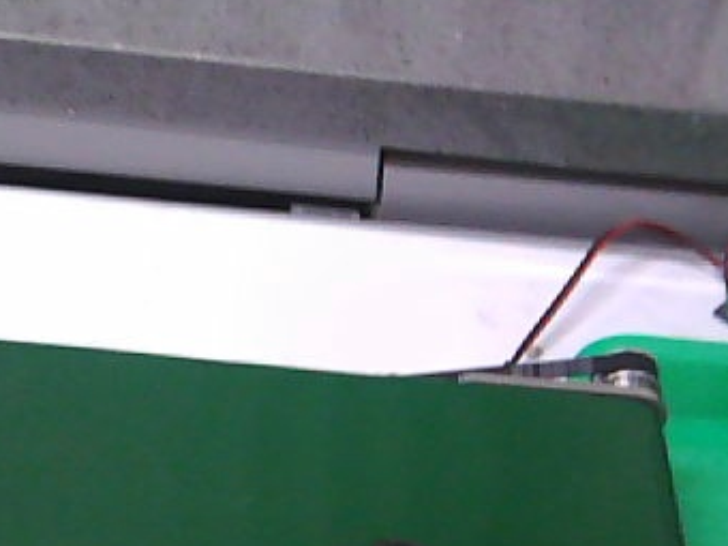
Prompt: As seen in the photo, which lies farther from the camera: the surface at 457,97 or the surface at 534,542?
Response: surface at 457,97

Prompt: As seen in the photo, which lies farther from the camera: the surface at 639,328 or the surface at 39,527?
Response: surface at 639,328

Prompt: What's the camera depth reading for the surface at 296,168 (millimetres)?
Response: 578

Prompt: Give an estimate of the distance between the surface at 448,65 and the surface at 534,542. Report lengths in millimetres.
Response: 267

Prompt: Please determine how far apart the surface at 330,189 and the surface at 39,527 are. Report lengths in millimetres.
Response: 294

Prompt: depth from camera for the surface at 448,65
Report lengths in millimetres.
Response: 532

